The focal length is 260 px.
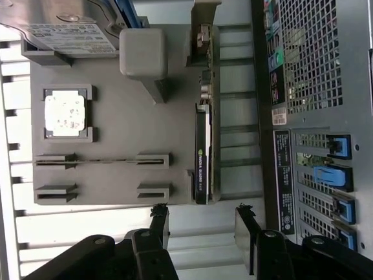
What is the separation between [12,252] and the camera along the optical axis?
0.307 m

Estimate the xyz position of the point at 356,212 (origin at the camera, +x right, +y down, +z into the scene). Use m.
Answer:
(0.105, 0.045, 0.155)

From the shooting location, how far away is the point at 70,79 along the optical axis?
0.292 metres

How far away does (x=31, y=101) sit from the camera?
292 millimetres

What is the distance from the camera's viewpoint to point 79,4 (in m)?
0.166

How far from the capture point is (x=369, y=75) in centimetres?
13.5

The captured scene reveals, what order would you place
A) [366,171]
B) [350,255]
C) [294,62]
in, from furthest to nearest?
1. [294,62]
2. [366,171]
3. [350,255]

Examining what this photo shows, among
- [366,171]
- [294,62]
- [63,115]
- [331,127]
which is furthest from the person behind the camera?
[63,115]

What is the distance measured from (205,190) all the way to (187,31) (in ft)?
0.600

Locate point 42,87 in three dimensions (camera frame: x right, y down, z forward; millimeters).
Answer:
(-160, -59, 281)

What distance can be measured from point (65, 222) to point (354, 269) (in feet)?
1.007

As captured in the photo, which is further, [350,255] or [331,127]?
[331,127]

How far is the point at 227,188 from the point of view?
30.5 centimetres

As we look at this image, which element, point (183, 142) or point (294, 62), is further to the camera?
point (183, 142)

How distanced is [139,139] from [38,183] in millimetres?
128

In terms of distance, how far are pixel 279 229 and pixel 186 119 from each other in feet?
0.541

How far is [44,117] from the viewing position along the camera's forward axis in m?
0.279

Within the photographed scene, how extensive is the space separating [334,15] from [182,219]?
0.250 meters

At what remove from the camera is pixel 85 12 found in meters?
0.177

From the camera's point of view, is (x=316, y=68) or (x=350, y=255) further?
(x=316, y=68)

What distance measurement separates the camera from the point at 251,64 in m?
0.299

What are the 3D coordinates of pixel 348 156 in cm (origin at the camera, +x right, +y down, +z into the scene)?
(10.0, 1.0, 15.5)

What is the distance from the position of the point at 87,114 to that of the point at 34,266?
0.647 ft
